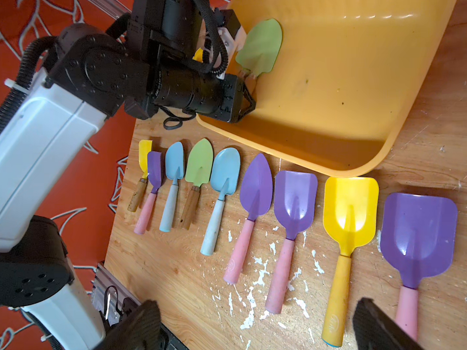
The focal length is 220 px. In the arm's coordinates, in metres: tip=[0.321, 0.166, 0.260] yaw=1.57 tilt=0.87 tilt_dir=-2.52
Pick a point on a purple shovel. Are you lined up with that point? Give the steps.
Purple shovel: pixel (419, 218)
Going straight down, the gripper lands at: (363, 261)
Gap right in the picture: about 0.066 m
Gap up in the picture: about 0.050 m
Picture right, in the arm's axes = (cos(yaw), sin(yaw)) = (cos(1.57), sin(1.57)) = (0.001, 1.000)
Picture up, in the arm's axes = (-sin(yaw), cos(yaw)) = (-1.000, 0.001)
Move = gap right * picture right + gap up * picture up = 0.066 * (0.001, 1.000) + 0.050 * (-1.000, 0.001) = (-0.050, 0.066) m
New position = tip + move = (0.321, 0.166) + (-0.050, 0.066) = (0.271, 0.232) m
Length of the move = sqrt((-0.050)^2 + 0.066^2) = 0.083 m
Lined up (within 0.02 m)? 0.083 >= 0.02, so no
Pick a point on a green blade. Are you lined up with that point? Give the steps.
Green blade: pixel (201, 154)
Going straight down, the gripper lands at: (363, 261)
Gap right in the picture: about -0.318 m
Gap up in the picture: about 0.199 m
Picture right, in the arm's axes = (cos(yaw), sin(yaw)) = (cos(1.57), sin(1.57)) = (0.001, 1.000)
Picture up, in the arm's axes = (-sin(yaw), cos(yaw)) = (-1.000, 0.001)
Move = gap right * picture right + gap up * picture up = -0.318 * (0.001, 1.000) + 0.199 * (-1.000, 0.001) = (-0.199, -0.318) m
New position = tip + move = (0.321, 0.166) + (-0.199, -0.318) = (0.122, -0.152) m
Length of the move = sqrt((-0.199)^2 + (-0.318)^2) = 0.375 m
Lined up (within 0.02 m)? 0.375 >= 0.02, so no
